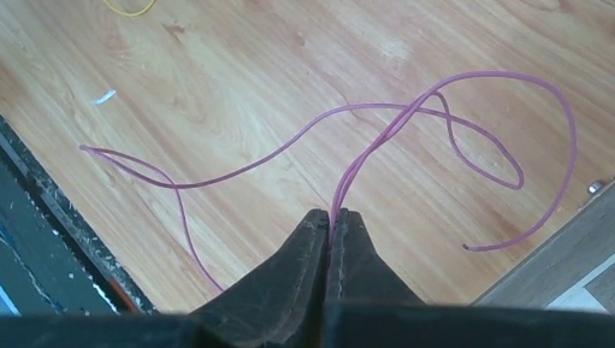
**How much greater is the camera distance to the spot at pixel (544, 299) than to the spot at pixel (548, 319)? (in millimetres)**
215

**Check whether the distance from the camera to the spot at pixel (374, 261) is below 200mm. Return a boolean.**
True

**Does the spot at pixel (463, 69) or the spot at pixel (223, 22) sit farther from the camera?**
spot at pixel (223, 22)

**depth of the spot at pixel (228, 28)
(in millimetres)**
361

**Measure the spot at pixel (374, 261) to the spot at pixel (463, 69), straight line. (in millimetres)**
203

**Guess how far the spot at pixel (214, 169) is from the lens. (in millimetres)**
388

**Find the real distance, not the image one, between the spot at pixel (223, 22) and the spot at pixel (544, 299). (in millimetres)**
268

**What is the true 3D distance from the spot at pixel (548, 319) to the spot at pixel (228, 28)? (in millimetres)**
354

